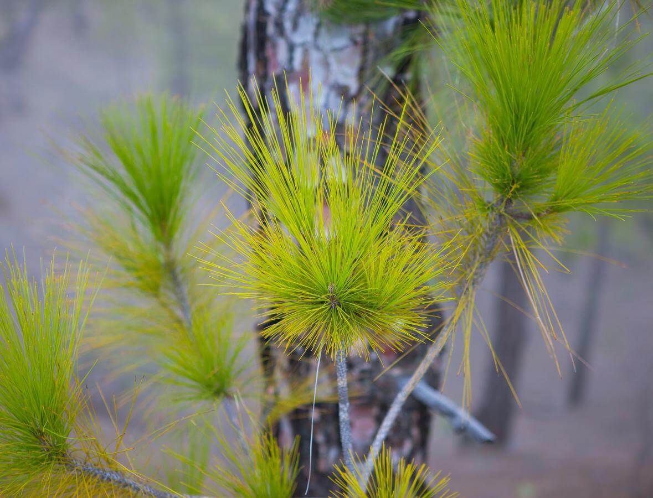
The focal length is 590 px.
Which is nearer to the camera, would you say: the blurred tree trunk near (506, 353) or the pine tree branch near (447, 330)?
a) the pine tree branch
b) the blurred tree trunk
a) the pine tree branch
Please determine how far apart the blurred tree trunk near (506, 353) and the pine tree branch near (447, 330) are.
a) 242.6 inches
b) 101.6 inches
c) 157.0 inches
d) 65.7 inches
b) 101.6 inches
